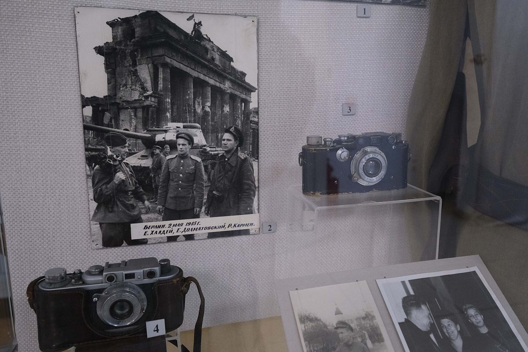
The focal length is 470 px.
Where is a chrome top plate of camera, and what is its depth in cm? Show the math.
Position in the image: (112, 274)
Edge pixels: (39, 283), (179, 268)
Span in the image = sqrt((179 - 39)^2 + (283 - 268)^2) = 141 px
Real span ≈ 14.5 cm
Distance from the camera = focal length * real span / span in the image = 470 * 14.5 / 141 = 48.3 cm
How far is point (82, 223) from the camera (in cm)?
53.1
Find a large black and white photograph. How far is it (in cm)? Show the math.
Position in the image: (168, 125)
Edge pixels: (159, 13), (178, 239)
Span in the image = sqrt((178 - 159)^2 + (239 - 13)^2) = 227 px
Real span ≈ 26.2 cm
Distance from the camera = focal length * real span / span in the image = 470 * 26.2 / 227 = 54.2 cm
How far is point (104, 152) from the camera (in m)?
0.523
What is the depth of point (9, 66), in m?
0.483
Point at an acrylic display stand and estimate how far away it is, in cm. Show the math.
Position in the image: (367, 227)
Edge pixels: (288, 225), (438, 228)
Span in the image = sqrt((438 - 288)^2 + (228 - 225)^2) = 150 px
Real span ≈ 19.4 cm
Distance from the camera = focal length * real span / span in the image = 470 * 19.4 / 150 = 60.8 cm
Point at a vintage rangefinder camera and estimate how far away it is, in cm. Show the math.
Position in the image: (353, 163)
Edge pixels: (301, 166), (408, 157)
Span in the image = sqrt((408 - 301)^2 + (166 - 157)^2) = 107 px
Real span ≈ 12.9 cm
Distance from the camera = focal length * real span / span in the image = 470 * 12.9 / 107 = 56.7 cm
